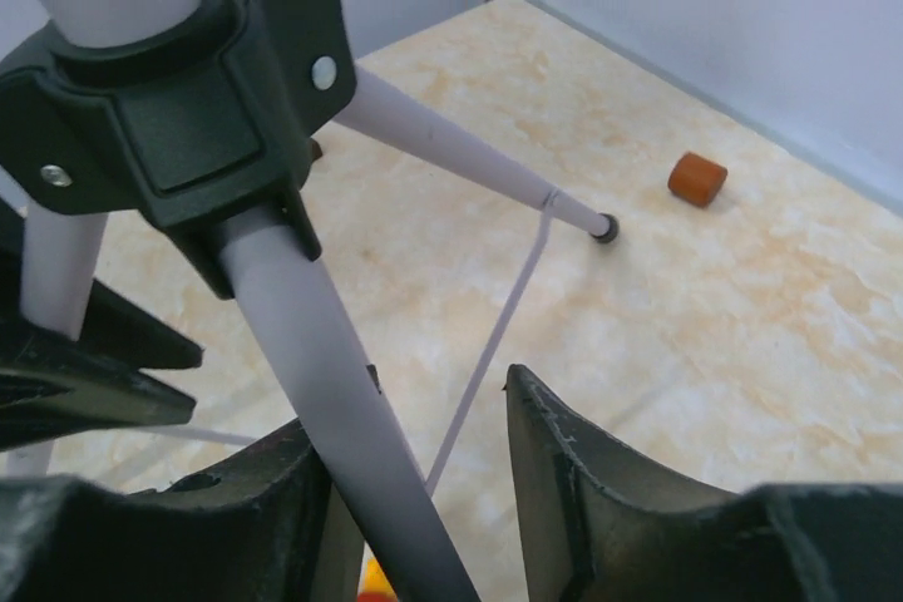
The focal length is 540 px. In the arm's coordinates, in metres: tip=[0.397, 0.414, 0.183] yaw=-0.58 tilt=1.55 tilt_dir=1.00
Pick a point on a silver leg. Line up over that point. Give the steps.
Silver leg: at (286, 294)
Where the gripper would land: (474, 543)
Gap right in the image ≈ -0.016 m
Gap up in the image ≈ -0.025 m (measured in the arm's xy plane; from this camera angle, the point appears above the landing spot)
Image right, in the arm's axes = (cos(yaw), sin(yaw)) = (cos(-0.58), sin(-0.58)) = (0.836, -0.548)
Image up, in the arm's axes = (-sin(yaw), cos(yaw)) = (0.548, 0.836)
Move = gap right · image right + gap up · image up = -0.016 · (0.836, -0.548) + (-0.025) · (0.548, 0.836) = (-0.027, -0.012) m
New position = tip + move = (0.397, 0.414) + (-0.027, -0.012) = (0.370, 0.402) m
Length of the move = √((-0.027)² + (-0.012)²) = 0.030 m
Lined up to begin with (within 0.02 m)? 0.030 ≥ 0.02, so no
